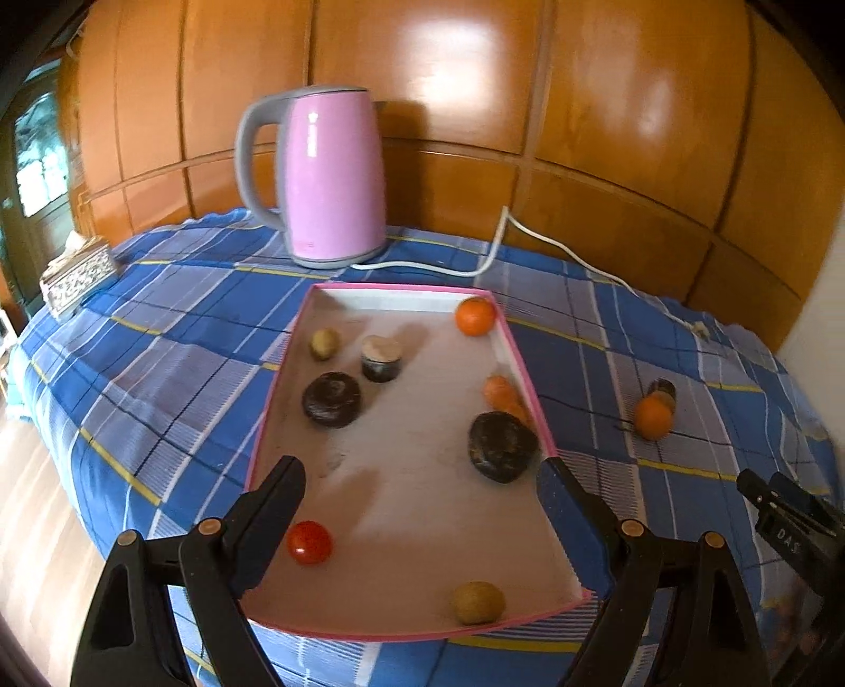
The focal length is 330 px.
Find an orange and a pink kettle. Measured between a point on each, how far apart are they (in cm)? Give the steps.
Orange: at (476, 313), depth ≈ 29.5 cm
Pink kettle: at (330, 168), depth ≈ 31.6 cm
Difference in the image plane ≈ 24.0 cm
Depth difference = 31.6 − 29.5 = 2.1 cm
Total distance = √(difference in the image plane² + depth difference²) = √(24.0² + 2.1²) = 24.1 cm
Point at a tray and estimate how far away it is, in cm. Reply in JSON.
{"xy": [415, 521], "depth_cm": 18.1}
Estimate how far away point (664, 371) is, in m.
0.32
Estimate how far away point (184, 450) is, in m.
0.20
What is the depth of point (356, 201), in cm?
35.7
